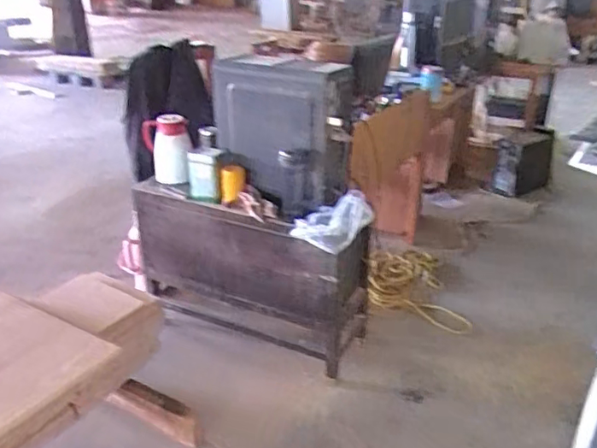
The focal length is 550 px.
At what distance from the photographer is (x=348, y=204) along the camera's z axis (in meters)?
1.71

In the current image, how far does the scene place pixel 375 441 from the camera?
1.76 meters

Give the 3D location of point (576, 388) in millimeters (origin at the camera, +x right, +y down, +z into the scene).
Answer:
(974, 577, 1863)

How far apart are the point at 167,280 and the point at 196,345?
0.29 m

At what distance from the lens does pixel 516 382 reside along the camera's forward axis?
1.91 m

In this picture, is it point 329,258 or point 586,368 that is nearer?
point 329,258

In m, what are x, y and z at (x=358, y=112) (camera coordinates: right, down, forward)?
(0.230, -0.429, 2.094)

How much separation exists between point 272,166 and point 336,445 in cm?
93.8

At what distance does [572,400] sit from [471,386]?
33.5 cm

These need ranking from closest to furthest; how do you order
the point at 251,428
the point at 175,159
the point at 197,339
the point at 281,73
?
the point at 281,73, the point at 251,428, the point at 175,159, the point at 197,339

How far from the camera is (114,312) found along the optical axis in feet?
5.55

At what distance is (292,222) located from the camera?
174.8cm

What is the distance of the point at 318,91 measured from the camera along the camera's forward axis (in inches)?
64.77

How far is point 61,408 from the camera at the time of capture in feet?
5.31

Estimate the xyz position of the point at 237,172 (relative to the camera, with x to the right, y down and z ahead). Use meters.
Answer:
(-0.202, -0.174, 1.850)

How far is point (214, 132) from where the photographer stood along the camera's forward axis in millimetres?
2063

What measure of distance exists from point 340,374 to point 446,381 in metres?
0.38

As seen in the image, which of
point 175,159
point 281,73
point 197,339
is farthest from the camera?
point 197,339

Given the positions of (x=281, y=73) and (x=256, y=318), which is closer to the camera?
(x=281, y=73)

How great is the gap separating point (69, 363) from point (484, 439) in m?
1.25

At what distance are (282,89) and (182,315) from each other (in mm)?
1051

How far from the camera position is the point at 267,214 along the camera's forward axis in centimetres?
180.6

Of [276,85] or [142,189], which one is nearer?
[276,85]
